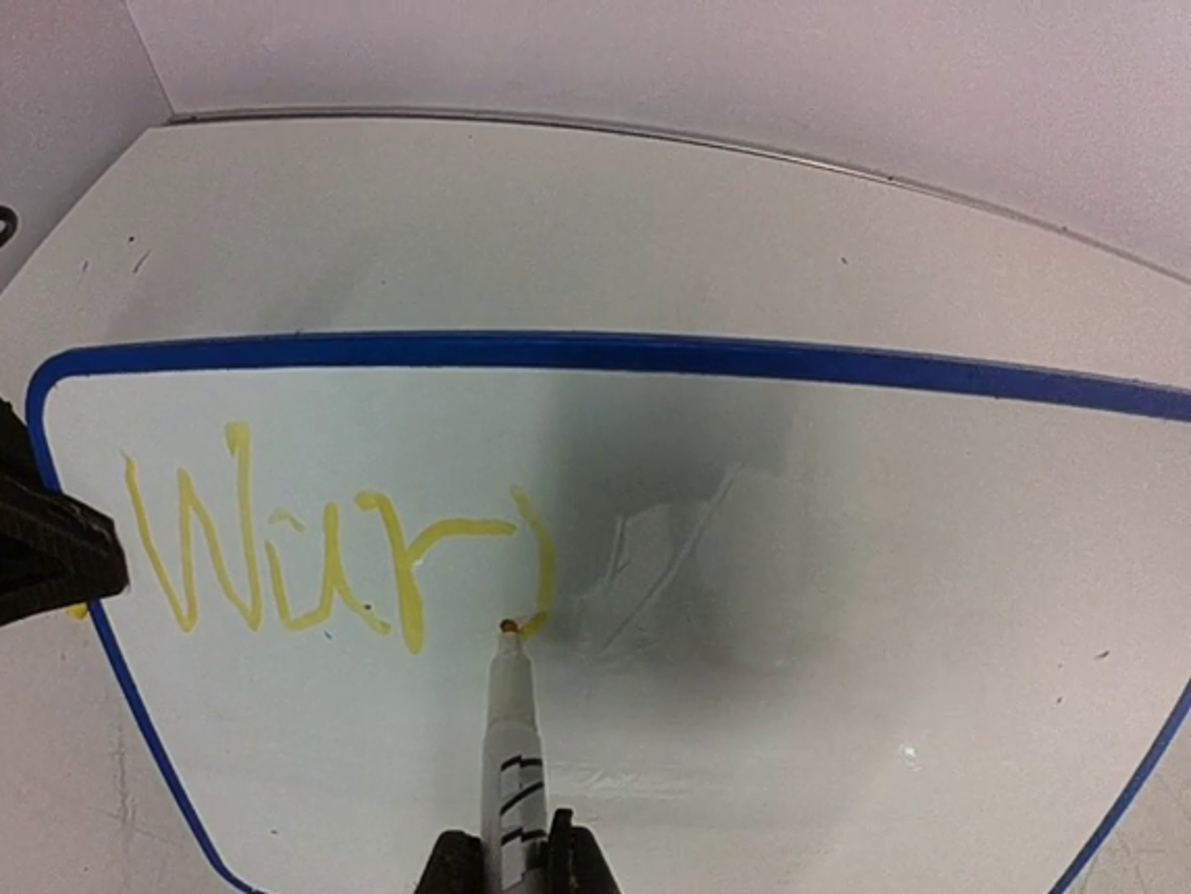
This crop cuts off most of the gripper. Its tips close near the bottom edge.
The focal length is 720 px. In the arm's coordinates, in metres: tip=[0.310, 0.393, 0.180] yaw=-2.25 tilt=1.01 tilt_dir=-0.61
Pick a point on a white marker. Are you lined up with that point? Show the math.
White marker: at (510, 772)
Spot straight below the gripper: (576, 875)
Error right in the image ≈ -0.003 m
Error up in the image ≈ 0.014 m
Image right, in the arm's axes = (cos(yaw), sin(yaw)) = (cos(-2.25), sin(-2.25)) = (-0.628, -0.778)
Image up, in the arm's axes = (-sin(yaw), cos(yaw)) = (0.778, -0.628)
Move = error right × image right + error up × image up = -0.003 × (-0.628, -0.778) + 0.014 × (0.778, -0.628) = (0.013, -0.006) m
Target = tip + move = (0.310, 0.393) + (0.013, -0.006) = (0.323, 0.387) m
Distance to move = √(0.013² + (-0.006)²) = 0.014 m
Lined up (within 0.02 m)? 0.014 < 0.02, so yes
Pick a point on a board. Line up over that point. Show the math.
Board: at (797, 689)
Spot straight below the gripper: (576, 875)
Error right in the image ≈ 0.055 m
Error up in the image ≈ 0.034 m
Image right, in the arm's axes = (cos(yaw), sin(yaw)) = (cos(-2.25), sin(-2.25)) = (-0.628, -0.778)
Image up, in the arm's axes = (-sin(yaw), cos(yaw)) = (0.778, -0.628)
Move = error right × image right + error up × image up = 0.055 × (-0.628, -0.778) + 0.034 × (0.778, -0.628) = (-0.008, -0.064) m
Target = tip + move = (0.310, 0.393) + (-0.008, -0.064) = (0.302, 0.329) m
Distance to move = √((-0.008)² + (-0.064)²) = 0.064 m
Already lined up (within 0.02 m)? 0.064 ≥ 0.02, so no
